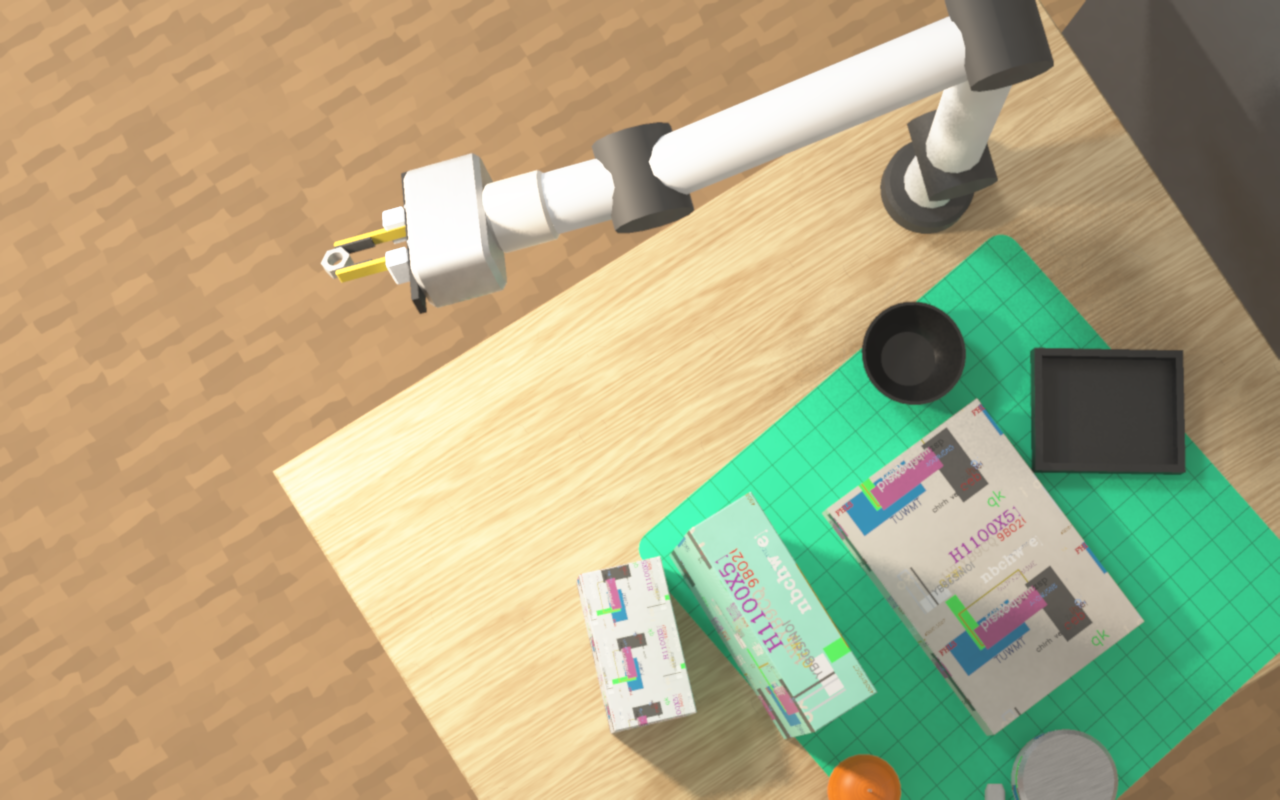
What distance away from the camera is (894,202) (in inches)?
96.60

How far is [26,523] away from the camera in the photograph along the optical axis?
3140 millimetres

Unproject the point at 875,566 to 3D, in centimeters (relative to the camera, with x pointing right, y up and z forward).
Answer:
(19.8, -14.0, 240.6)

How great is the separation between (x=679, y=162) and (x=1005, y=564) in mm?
559

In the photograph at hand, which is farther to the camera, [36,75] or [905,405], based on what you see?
[36,75]

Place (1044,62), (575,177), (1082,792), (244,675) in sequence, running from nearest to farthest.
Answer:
1. (1044,62)
2. (575,177)
3. (1082,792)
4. (244,675)

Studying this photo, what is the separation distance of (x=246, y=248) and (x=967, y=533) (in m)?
1.097

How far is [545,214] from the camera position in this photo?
206.5 cm

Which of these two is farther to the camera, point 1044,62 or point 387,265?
point 387,265

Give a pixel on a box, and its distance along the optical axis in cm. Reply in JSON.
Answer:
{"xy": [635, 644], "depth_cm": 234.7}

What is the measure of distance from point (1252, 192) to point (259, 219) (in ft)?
3.682

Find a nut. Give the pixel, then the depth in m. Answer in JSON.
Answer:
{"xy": [333, 258], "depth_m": 2.118}

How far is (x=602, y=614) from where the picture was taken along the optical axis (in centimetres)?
234.9

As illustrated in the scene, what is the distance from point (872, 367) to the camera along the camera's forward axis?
2.452 m

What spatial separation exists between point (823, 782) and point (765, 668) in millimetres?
193

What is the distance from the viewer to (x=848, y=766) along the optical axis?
237.1cm

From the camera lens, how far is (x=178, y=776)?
122.45 inches

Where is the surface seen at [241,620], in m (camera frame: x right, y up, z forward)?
(-0.436, -0.241, 3.138)

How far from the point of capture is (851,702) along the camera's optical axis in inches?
86.76
